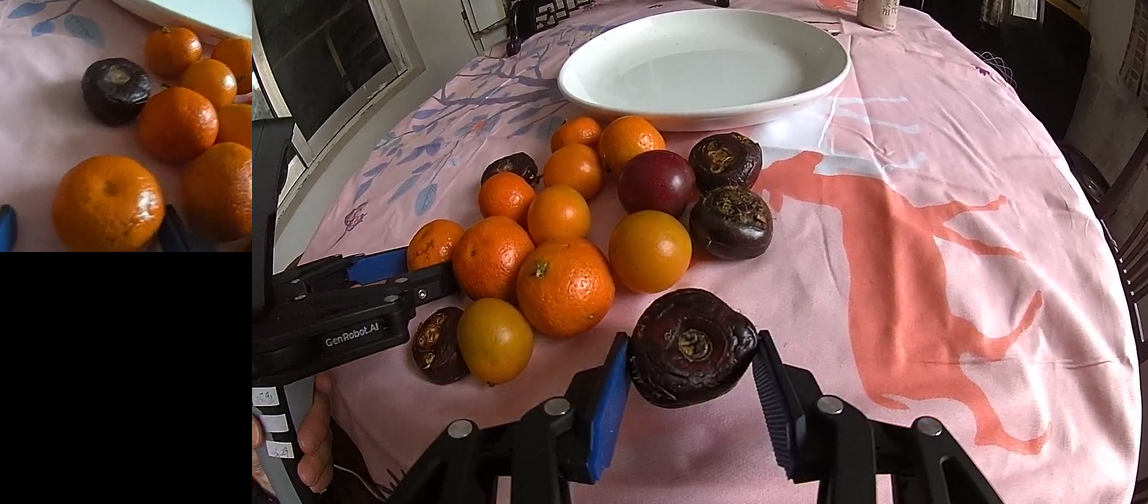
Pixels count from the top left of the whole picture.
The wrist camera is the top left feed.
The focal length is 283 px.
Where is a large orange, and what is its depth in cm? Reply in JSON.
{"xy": [107, 206], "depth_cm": 9.7}
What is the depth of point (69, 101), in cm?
16.1
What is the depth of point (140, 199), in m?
0.100
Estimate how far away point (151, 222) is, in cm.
9.8
